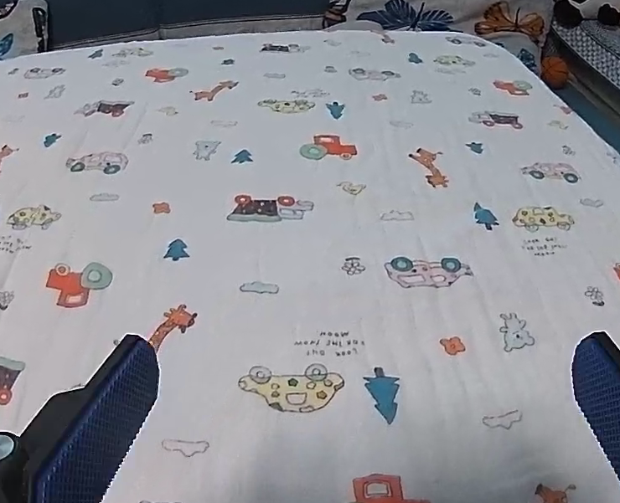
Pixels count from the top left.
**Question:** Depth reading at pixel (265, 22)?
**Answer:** 122.8 cm

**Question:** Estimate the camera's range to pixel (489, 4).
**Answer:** 113.3 cm

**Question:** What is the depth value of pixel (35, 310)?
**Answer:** 27.7 cm

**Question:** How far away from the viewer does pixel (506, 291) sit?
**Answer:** 30.0 cm

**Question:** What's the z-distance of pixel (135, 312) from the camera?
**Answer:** 28.2 cm

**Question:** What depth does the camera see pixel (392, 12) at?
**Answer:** 112.9 cm

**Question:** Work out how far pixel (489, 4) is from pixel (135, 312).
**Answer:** 120.3 cm

